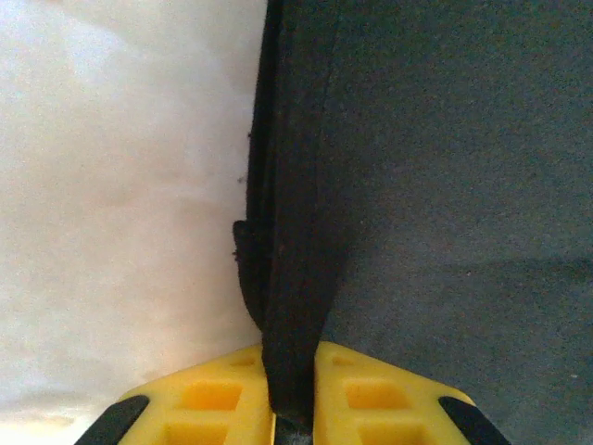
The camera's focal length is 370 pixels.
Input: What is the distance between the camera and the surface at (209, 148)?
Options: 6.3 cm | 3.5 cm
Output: 6.3 cm
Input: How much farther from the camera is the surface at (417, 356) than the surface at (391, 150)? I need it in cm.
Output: 2.6 cm.
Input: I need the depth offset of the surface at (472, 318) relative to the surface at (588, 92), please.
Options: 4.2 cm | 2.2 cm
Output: 2.2 cm
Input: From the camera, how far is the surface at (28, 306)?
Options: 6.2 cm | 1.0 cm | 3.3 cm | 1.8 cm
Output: 6.2 cm
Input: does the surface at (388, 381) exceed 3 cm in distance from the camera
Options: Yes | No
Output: Yes
